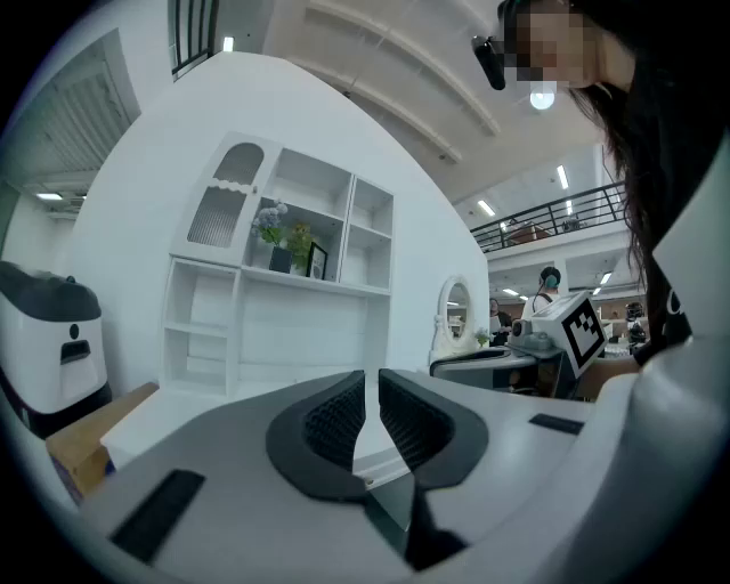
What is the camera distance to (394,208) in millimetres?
969

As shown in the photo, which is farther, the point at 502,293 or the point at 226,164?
the point at 502,293

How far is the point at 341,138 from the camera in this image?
3.683ft

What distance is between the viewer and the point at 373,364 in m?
0.92

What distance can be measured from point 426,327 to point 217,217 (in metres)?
1.46

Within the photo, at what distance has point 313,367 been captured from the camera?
0.87 m

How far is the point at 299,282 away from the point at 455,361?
28.06 inches

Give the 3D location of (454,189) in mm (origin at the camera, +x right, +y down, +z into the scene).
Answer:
(2553, -2909, 4294)

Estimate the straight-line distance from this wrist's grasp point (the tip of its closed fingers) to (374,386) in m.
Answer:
0.88

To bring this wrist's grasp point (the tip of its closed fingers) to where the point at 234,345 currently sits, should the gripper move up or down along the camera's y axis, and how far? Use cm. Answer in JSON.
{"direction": "down", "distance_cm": 17.1}

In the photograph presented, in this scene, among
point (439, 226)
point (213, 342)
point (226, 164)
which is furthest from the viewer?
point (439, 226)

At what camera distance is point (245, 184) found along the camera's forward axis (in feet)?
1.88

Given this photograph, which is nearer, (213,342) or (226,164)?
(226,164)

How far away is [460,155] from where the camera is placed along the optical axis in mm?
4023

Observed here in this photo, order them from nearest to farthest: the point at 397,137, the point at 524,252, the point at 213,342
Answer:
the point at 213,342, the point at 524,252, the point at 397,137

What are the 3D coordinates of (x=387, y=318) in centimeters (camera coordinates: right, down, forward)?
(10.6, 15.2, 88.0)

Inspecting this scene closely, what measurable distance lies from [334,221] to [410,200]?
36.76 inches

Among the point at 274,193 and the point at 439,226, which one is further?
the point at 439,226

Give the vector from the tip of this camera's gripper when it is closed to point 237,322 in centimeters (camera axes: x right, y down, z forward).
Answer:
(-54.3, 8.2, 50.3)

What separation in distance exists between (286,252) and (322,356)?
0.58 meters

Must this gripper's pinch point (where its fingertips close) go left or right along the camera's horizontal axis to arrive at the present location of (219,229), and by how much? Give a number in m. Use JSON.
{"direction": "left", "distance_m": 0.569}

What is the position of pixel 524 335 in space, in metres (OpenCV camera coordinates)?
(0.193, 0.057, 0.164)

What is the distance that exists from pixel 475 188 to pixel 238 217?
17.587ft

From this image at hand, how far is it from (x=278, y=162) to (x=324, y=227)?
430 millimetres

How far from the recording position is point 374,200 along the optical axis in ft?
3.41

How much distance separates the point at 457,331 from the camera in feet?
5.13

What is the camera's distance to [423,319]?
132.1cm
